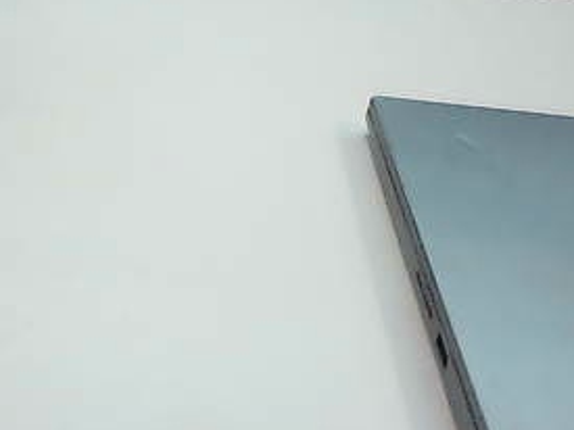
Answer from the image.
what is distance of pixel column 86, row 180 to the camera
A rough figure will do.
40 centimeters
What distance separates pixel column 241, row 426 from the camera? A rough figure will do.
31 centimeters
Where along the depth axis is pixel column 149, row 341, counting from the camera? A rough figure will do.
34 centimeters
